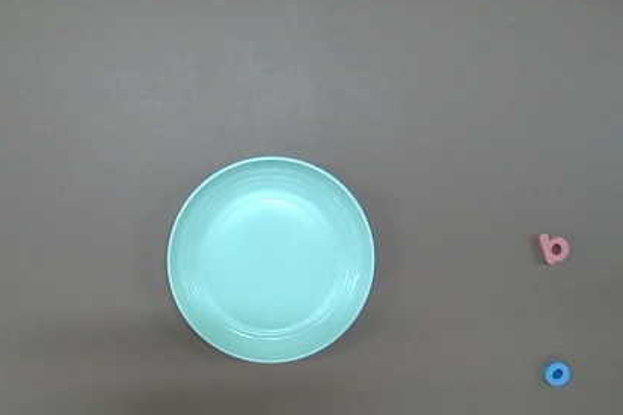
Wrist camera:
Not the length, the width: how wide is the green plate? (Unit: mm)
Width-wise, the green plate comes in at 196 mm.
Give the depth of the green plate relative to the camera. (Unit: mm)
The green plate appears at a camera distance of 575 mm.
